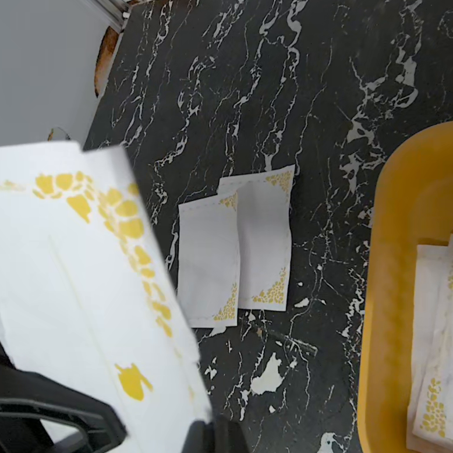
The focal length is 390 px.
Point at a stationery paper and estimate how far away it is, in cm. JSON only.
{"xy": [209, 218], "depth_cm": 46.6}
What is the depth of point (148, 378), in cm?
11.4
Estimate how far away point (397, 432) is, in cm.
27.0
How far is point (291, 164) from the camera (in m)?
0.432
